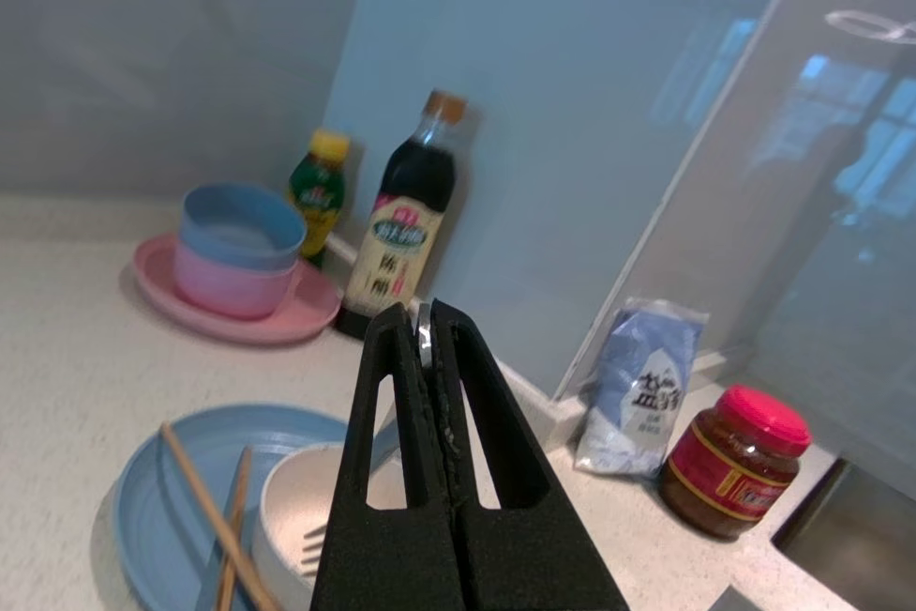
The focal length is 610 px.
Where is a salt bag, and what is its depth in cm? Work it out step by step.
Location: (643, 369)
Endpoints: (614, 473), (664, 300)
Span in pixels = sqrt((664 - 614)^2 + (473 - 300)^2) = 180 px
True span ≈ 16.0 cm
Depth = focal length * true span / span in pixels = 610 * 16.0 / 180 = 54.2 cm
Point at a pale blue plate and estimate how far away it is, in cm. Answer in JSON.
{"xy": [168, 552], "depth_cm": 32.2}
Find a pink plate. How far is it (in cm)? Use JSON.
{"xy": [306, 311], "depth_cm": 62.1}
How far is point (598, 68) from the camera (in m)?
0.49
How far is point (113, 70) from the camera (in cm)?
59.8
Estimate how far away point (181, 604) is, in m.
0.30
